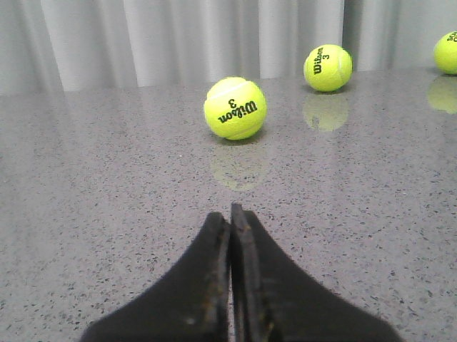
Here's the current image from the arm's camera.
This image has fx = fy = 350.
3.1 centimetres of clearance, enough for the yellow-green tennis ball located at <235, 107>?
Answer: no
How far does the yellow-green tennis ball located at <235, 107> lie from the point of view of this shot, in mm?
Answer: around 346 millimetres
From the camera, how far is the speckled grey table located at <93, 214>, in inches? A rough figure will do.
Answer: around 11 inches
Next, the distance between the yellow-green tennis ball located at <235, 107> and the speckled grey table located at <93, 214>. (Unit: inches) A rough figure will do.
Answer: around 6 inches
